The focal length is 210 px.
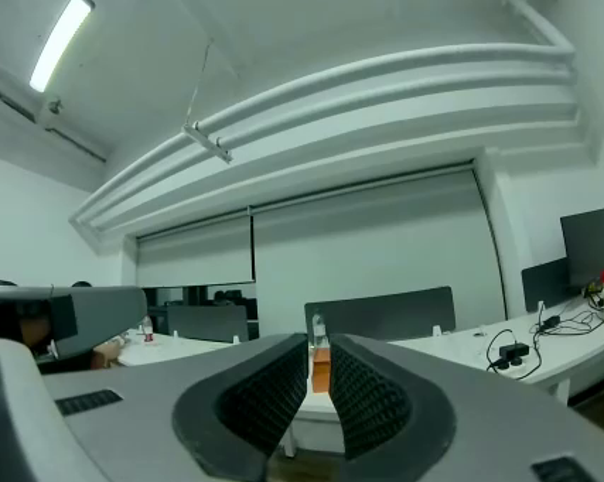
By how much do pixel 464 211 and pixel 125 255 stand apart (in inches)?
141.28

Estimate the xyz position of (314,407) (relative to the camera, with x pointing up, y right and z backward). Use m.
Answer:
(-0.514, 0.032, -0.570)

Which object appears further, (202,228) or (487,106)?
(202,228)

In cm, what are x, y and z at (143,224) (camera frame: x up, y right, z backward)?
(18.0, -184.9, -221.1)

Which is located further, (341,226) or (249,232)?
(249,232)

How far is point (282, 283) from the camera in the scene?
1.650 m

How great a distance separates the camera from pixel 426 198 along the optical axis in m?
1.334

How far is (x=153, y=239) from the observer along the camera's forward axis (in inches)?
94.79

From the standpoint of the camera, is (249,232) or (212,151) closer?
(212,151)

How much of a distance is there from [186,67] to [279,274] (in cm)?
239.8

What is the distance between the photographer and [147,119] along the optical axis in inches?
93.37

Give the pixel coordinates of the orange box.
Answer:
(321, 368)

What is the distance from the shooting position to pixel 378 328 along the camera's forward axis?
1.089 metres

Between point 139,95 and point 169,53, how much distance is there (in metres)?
0.780

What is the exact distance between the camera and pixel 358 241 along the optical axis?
4.831 feet

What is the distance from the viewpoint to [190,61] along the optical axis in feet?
5.666

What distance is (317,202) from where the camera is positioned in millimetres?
1645

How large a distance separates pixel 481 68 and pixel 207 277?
2793 millimetres
